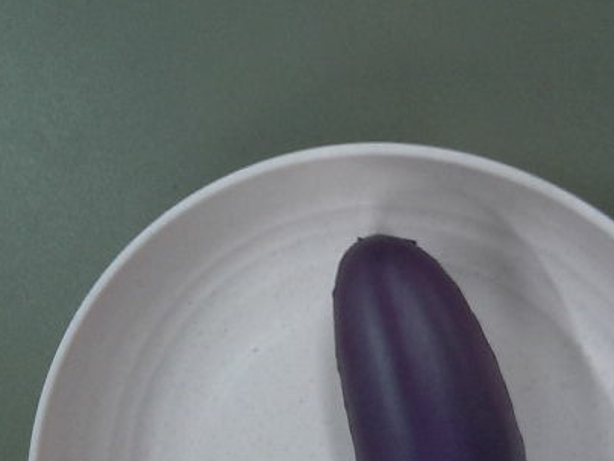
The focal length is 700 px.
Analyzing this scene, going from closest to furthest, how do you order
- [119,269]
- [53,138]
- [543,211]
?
[543,211]
[119,269]
[53,138]

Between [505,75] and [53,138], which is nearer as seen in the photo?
[505,75]

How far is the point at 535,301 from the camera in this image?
0.188 m

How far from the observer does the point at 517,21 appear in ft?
0.654

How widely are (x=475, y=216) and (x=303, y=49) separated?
0.077 meters

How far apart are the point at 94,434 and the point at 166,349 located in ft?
0.108

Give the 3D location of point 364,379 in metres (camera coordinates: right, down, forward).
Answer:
(0.014, 0.035, 0.164)

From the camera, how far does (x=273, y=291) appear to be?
0.213 metres

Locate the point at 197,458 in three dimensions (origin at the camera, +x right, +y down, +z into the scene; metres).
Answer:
(-0.034, 0.071, 0.220)

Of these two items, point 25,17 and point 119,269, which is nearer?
point 119,269

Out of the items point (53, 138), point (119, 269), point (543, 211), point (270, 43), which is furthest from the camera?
point (53, 138)

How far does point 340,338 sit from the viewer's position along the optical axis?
0.176 meters

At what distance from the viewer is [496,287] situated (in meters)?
0.192

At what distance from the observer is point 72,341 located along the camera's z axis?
0.205m

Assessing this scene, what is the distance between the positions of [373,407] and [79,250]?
0.421ft

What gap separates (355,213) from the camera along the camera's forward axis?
199mm

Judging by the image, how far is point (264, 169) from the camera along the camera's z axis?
189mm

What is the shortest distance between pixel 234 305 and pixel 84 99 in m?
0.089

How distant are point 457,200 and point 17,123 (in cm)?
15.7

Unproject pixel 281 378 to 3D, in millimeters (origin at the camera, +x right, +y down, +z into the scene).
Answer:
(-8, 45, 214)

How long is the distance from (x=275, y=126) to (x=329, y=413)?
89 mm

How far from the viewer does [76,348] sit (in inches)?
8.11

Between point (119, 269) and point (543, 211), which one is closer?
point (543, 211)
